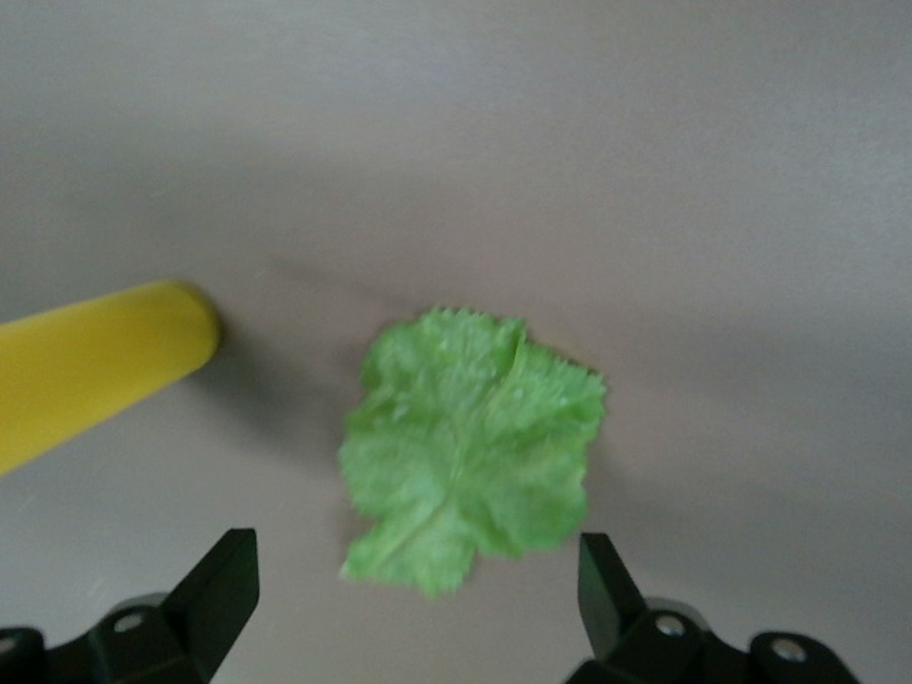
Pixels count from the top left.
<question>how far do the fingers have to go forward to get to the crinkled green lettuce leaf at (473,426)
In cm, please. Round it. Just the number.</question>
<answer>9</answer>
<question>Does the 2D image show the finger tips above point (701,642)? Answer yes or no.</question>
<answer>Yes</answer>
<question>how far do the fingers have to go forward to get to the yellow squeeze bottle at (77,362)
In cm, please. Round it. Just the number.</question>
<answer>4</answer>
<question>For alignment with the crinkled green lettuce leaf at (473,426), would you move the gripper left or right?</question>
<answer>right</answer>
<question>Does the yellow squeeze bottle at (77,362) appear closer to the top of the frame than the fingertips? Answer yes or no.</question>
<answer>Yes</answer>
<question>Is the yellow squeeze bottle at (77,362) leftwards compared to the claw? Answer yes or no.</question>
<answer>Yes</answer>
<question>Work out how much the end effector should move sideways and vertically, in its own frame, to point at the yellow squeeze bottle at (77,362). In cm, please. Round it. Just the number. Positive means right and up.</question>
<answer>(-13, 5)</answer>
